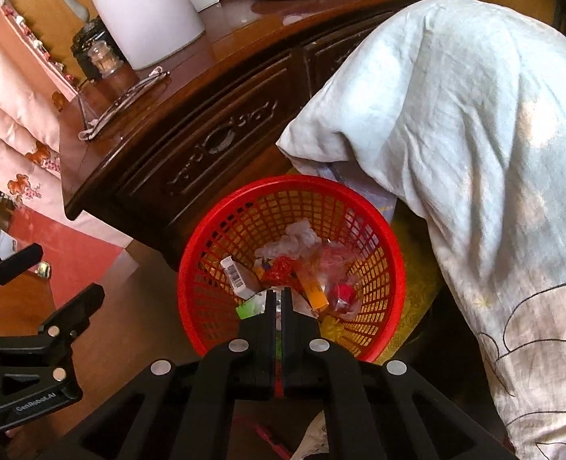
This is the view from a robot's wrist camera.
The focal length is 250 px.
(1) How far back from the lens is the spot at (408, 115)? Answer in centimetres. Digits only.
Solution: 11.9
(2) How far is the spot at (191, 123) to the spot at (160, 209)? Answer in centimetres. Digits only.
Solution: 13.2
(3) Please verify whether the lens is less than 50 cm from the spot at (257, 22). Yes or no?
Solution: Yes.
